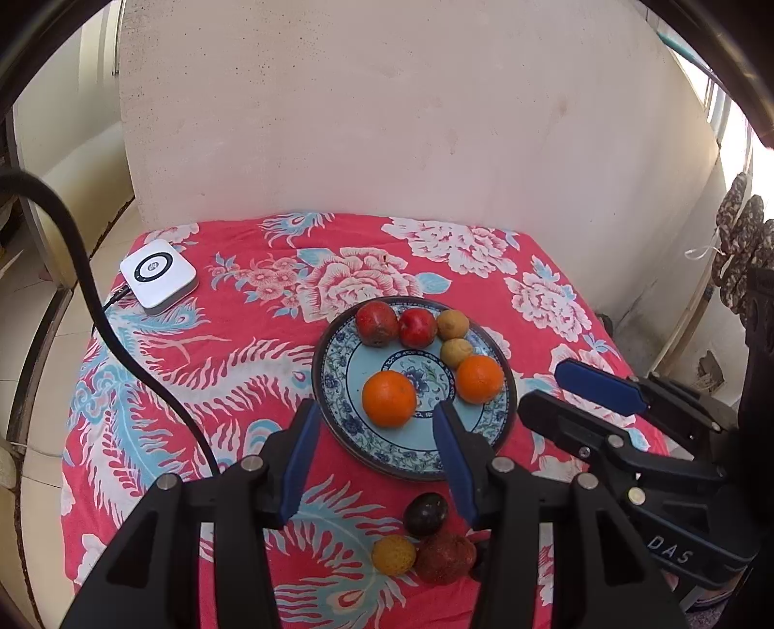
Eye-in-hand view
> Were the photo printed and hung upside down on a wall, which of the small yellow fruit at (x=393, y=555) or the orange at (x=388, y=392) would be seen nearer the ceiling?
the small yellow fruit
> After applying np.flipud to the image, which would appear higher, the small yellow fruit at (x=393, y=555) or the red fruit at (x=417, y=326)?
the small yellow fruit
